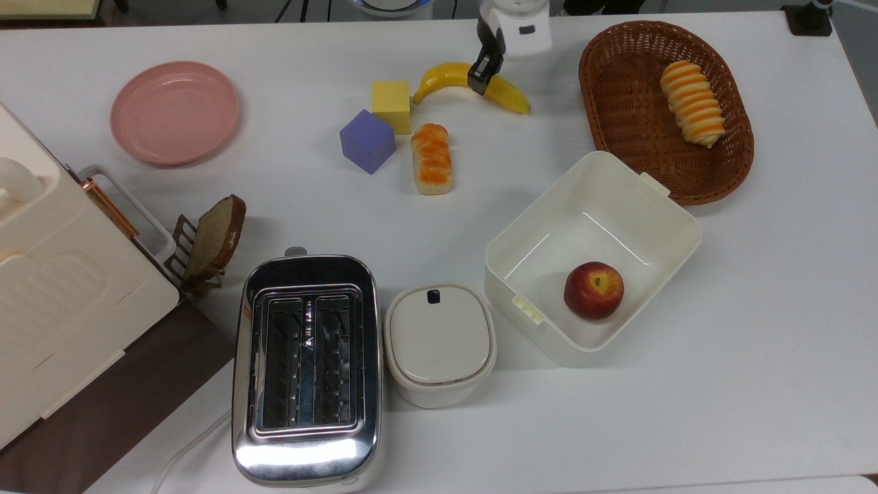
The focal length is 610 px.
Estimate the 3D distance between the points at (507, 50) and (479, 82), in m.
0.13
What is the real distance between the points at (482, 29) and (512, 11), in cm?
8.3
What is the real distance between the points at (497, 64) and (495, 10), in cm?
13.6
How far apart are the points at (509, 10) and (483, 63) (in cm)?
12.1
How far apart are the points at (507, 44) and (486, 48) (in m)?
0.10
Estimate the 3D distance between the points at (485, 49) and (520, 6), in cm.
11.5
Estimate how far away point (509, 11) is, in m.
0.78
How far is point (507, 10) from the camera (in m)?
0.78
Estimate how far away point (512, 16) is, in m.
0.79
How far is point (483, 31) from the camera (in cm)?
85.9
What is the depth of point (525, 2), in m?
0.77
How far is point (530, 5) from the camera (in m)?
0.77
